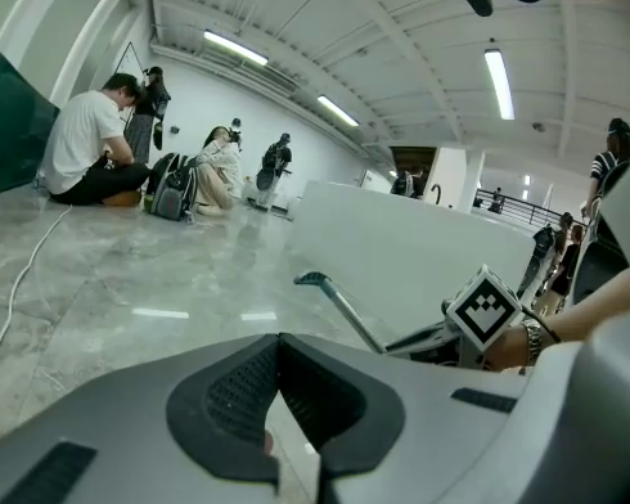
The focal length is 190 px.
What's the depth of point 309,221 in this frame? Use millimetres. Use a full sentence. Point 309,221 sits 1444 mm from the camera.
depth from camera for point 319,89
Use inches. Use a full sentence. Seen from the camera, point 319,89 lies at a depth of 134.9 in.
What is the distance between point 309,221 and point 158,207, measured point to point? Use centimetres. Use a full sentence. Taking depth into account, point 309,221 and point 158,207 are 103.3 cm apart.
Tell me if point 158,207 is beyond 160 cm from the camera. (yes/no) No
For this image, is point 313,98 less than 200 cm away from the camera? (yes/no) No
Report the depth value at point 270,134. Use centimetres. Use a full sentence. The depth of point 270,134 is 402.2 cm.
